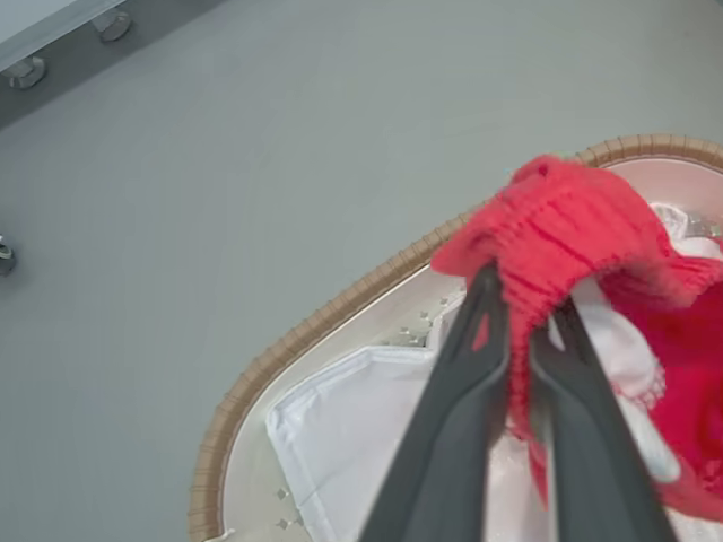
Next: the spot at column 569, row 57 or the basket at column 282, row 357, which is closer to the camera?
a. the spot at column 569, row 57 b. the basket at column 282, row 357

b.

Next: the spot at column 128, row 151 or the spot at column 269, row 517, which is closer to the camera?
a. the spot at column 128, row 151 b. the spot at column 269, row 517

b.

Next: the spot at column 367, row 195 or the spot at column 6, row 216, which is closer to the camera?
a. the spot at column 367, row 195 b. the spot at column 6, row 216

a.

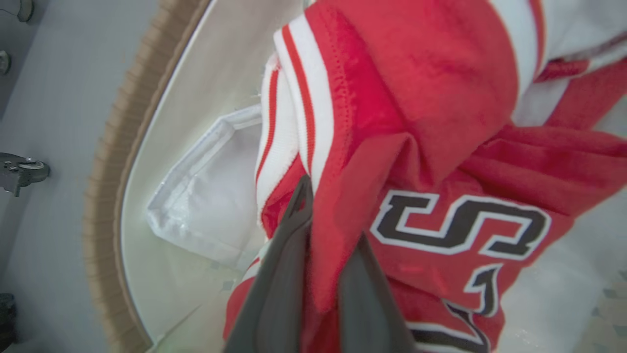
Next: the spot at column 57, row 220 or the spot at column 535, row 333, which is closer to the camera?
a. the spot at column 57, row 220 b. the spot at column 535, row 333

b.

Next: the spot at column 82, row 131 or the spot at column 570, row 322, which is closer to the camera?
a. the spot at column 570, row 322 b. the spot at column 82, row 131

a.

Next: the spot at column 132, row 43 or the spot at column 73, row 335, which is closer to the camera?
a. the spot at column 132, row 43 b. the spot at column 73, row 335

a.

